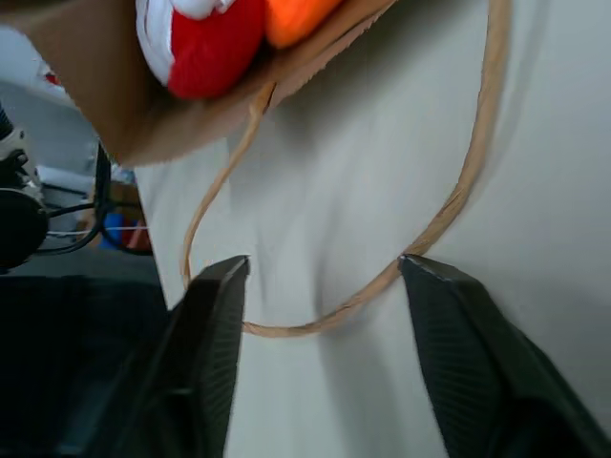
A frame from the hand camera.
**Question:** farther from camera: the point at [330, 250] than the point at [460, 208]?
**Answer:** yes

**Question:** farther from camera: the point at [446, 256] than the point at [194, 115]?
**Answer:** no

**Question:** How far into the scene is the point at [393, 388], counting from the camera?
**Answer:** about 0.099 meters

